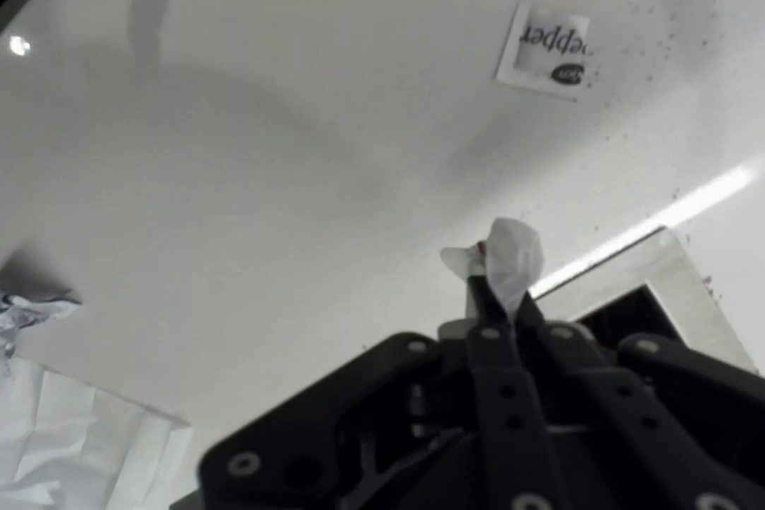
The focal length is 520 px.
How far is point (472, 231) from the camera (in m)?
0.206
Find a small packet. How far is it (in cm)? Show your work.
Position in the image: (542, 62)
Edge pixels: (507, 40), (583, 59)
Apparent size = √((583 - 507)² + (59 - 40)²) = 78 px
True size ≈ 2.7 cm
Distance from the camera = focal length · true size / apparent size = 520 · 2.7 / 78 = 18.0 cm
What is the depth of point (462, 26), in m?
0.177
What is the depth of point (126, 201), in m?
0.216
